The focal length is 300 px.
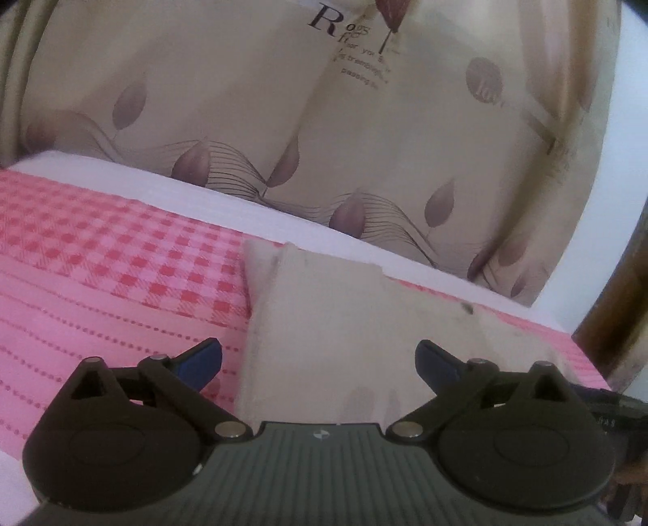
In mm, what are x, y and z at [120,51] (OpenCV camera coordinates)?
(-273, -297, 254)

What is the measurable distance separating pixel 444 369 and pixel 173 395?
0.10m

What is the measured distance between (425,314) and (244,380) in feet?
0.79

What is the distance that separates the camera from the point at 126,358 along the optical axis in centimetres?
14.5

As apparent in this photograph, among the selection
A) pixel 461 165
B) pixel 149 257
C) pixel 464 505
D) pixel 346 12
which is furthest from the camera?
pixel 461 165

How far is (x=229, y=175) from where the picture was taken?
15.58 inches

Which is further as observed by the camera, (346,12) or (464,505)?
(346,12)

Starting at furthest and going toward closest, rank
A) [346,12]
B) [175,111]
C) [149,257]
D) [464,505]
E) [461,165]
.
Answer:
[461,165] → [175,111] → [346,12] → [149,257] → [464,505]

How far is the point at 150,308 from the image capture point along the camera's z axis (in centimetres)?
18.7

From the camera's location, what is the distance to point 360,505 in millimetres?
39

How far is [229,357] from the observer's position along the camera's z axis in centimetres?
18.7

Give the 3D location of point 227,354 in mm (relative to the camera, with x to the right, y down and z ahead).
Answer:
(-62, 56, 187)

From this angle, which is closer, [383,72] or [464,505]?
[464,505]

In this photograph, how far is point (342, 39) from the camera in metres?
0.30

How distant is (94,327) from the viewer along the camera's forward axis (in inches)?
5.84

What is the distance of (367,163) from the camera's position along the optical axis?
413 mm

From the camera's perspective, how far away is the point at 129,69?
0.913 ft

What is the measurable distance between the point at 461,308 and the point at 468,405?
36.3 centimetres

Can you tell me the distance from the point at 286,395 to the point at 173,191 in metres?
0.31

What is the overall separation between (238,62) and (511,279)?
630 mm

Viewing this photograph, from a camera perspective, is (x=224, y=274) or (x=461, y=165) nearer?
(x=224, y=274)

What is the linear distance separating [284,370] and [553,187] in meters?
0.54

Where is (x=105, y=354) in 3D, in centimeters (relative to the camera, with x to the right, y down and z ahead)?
(-12.7, 5.0, 13.8)
